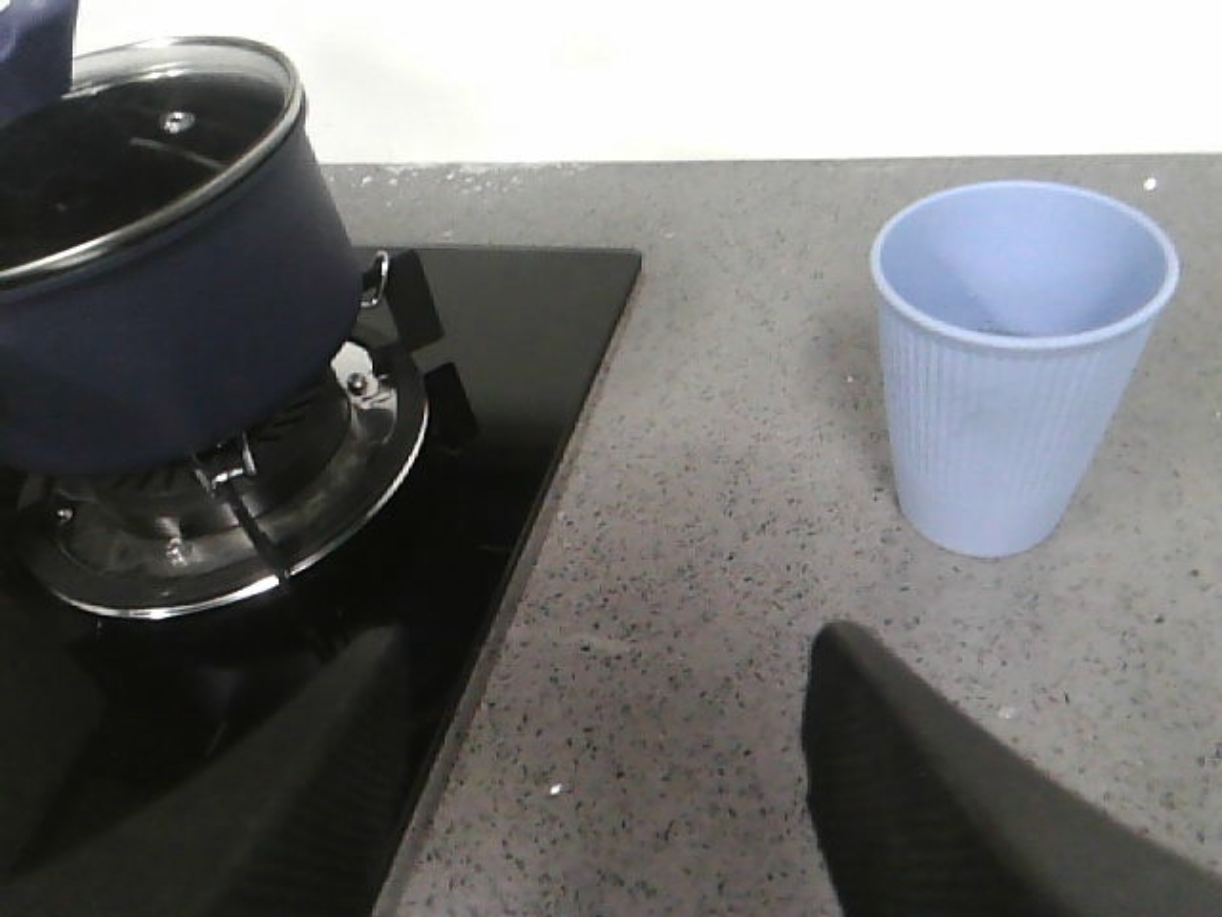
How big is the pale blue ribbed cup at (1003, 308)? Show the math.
Actual size ≈ 11.9 cm
Edges: (903, 513), (1064, 186)
Size in pixels = √((1064 - 903)² + (513 - 186)²) = 364 px
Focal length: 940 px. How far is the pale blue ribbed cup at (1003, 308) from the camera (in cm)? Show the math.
Depth = focal length × actual size / size in pixels = 940 × 11.9 / 364 = 30.7 cm
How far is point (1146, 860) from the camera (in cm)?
6.7
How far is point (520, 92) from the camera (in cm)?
56.2
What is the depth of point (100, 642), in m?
0.356
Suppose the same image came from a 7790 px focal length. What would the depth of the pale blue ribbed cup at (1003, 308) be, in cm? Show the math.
Depth = focal length × actual size / size in pixels = 7790 × 11.9 / 364 = 254.7 cm
